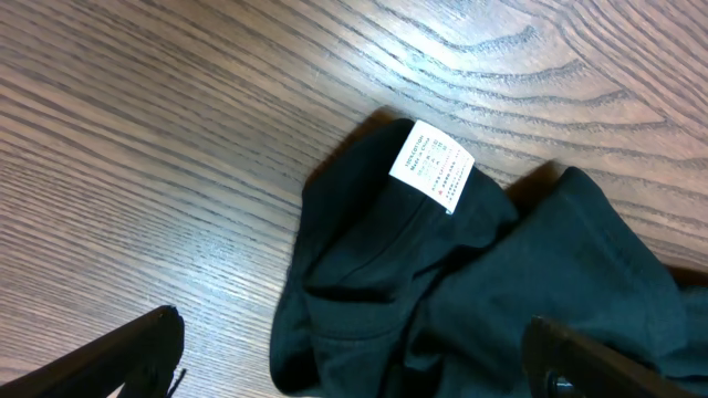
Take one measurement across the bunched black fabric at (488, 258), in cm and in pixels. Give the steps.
Actual span ~ 20.8 cm
Edge pixels: (292, 258), (656, 258)
Span in the image = 656 - 292 = 364 px
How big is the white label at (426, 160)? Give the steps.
Actual span ~ 3.6 cm
Edge pixels: (404, 145), (464, 185)
Span in the image = sqrt((464 - 404)**2 + (185 - 145)**2) = 72 px
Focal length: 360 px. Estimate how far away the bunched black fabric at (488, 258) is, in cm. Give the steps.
Depth = focal length * actual span / span in the image = 360 * 20.8 / 364 = 20.6 cm
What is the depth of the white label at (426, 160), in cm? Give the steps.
Depth = focal length * actual span / span in the image = 360 * 3.6 / 72 = 18.0 cm
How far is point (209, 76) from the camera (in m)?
0.161
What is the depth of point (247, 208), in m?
0.186
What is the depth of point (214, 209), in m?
0.184
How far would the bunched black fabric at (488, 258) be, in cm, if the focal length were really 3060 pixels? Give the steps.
Depth = focal length * actual span / span in the image = 3060 * 20.8 / 364 = 174.9 cm
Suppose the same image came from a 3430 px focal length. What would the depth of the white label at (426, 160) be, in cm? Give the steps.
Depth = focal length * actual span / span in the image = 3430 * 3.6 / 72 = 171.5 cm
